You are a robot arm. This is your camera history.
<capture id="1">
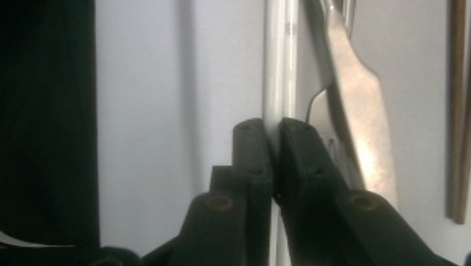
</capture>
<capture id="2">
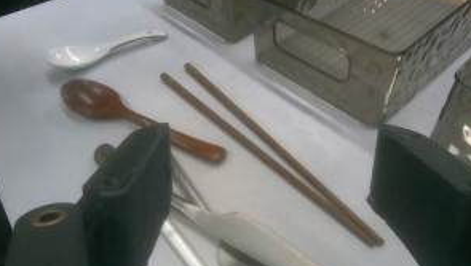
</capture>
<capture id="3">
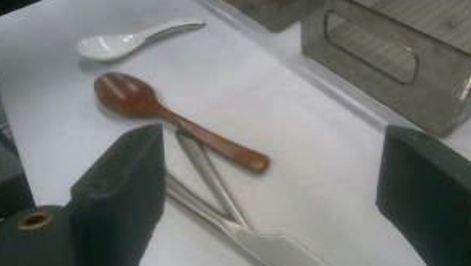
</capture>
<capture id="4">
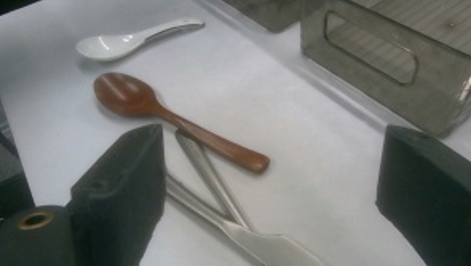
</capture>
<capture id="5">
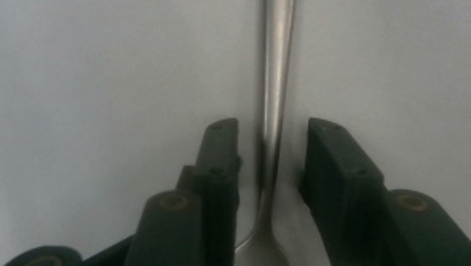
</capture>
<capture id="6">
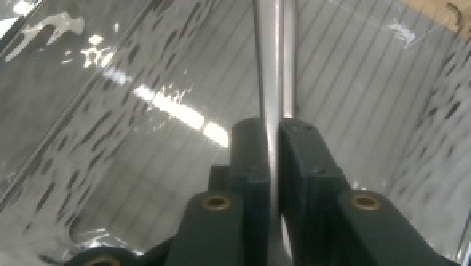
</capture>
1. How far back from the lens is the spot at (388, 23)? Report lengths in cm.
Depth: 23.0 cm.
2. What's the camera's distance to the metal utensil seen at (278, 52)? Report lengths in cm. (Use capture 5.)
The camera is 11.0 cm from the metal utensil seen at (278, 52).
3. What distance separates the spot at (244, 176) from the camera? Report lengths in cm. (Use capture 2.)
It's 26.9 cm away.
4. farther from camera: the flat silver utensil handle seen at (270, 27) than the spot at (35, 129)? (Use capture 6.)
no
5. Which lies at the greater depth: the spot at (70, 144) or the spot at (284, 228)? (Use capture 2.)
It's the spot at (70, 144).
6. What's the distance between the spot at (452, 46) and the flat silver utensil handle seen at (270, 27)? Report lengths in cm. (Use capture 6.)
Close to 19.9 cm.
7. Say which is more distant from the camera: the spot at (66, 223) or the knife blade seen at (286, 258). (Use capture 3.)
The knife blade seen at (286, 258) is the more distant one.
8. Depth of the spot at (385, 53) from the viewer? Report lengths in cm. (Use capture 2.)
23.6 cm, roughly.
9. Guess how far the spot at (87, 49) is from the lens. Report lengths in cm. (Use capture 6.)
Its depth is about 18.2 cm.
